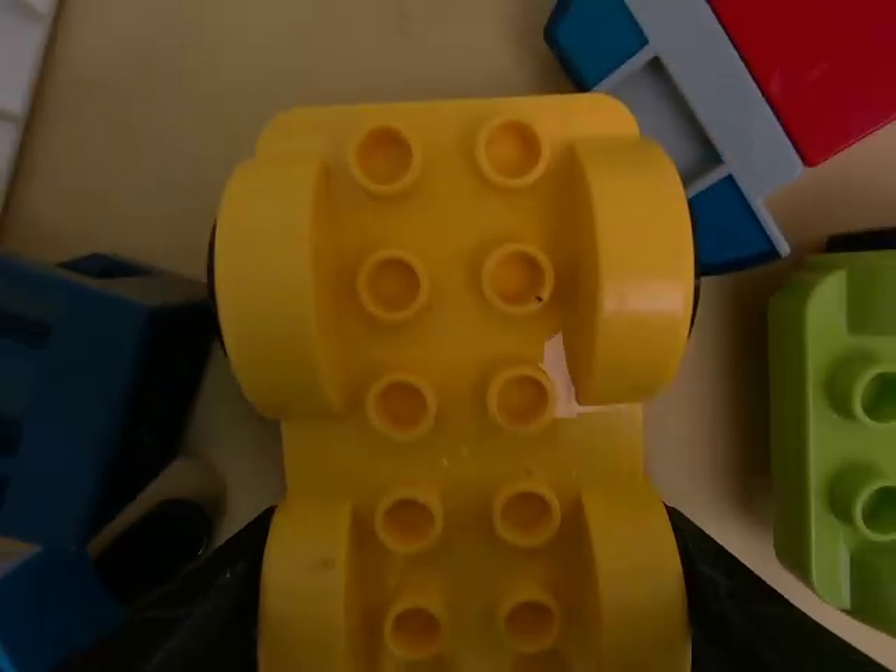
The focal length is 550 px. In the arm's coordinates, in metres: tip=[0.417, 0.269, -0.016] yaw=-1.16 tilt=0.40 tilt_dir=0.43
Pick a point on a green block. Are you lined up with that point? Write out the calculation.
Green block: pixel (840, 436)
Going straight down, the gripper lands at: (462, 539)
Gap right in the picture ~ 0.054 m
Gap up in the picture ~ 0.021 m
Picture right, in the arm's axes = (cos(yaw), sin(yaw)) = (cos(-1.16), sin(-1.16)) = (0.399, -0.917)
Picture up, in the arm's axes = (-sin(yaw), cos(yaw)) = (0.917, 0.399)
Move = gap right * picture right + gap up * picture up = 0.054 * (0.399, -0.917) + 0.021 * (0.917, 0.399) = (0.041, -0.041) m
New position = tip + move = (0.417, 0.269) + (0.041, -0.041) = (0.458, 0.228) m
Length of the move = sqrt(0.041**2 + (-0.041)**2) = 0.058 m
Lined up (within 0.02 m)? 0.058 >= 0.02, so no
